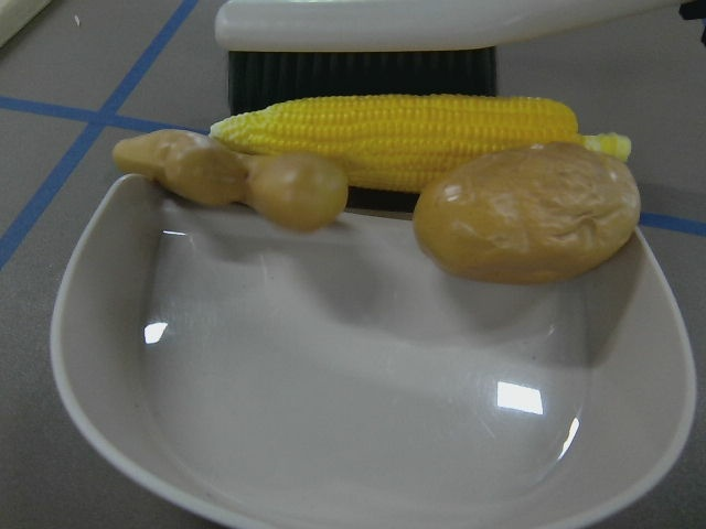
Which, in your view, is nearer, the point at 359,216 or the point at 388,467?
the point at 388,467

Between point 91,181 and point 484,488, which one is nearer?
point 484,488

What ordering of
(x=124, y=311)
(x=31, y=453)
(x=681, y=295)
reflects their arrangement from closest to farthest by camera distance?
(x=31, y=453)
(x=124, y=311)
(x=681, y=295)

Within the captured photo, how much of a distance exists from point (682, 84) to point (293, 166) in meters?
0.295

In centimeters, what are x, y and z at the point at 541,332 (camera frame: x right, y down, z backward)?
(8.3, 2.9, -22.8)

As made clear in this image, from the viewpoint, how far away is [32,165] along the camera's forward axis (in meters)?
0.271

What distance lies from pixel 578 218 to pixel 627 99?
0.642ft

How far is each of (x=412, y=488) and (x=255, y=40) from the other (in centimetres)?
20.1

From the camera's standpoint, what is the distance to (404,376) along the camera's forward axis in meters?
0.213

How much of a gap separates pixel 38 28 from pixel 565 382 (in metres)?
0.389

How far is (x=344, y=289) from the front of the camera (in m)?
0.236

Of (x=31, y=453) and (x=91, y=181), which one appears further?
(x=91, y=181)

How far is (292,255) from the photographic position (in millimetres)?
245

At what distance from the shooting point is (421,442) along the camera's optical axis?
19.7cm

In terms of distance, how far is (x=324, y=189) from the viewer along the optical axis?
21.9 cm

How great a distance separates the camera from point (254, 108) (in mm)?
274

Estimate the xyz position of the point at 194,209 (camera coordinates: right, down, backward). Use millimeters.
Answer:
(-79, -29, -254)

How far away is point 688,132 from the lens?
32.0 cm

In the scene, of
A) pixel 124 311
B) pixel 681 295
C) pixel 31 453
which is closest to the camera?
pixel 31 453

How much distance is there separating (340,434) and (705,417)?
15.2 centimetres

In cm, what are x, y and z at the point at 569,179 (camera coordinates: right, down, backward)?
(8.3, -3.4, -19.6)

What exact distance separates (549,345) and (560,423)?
0.035 metres

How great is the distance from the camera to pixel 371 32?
22.1 cm
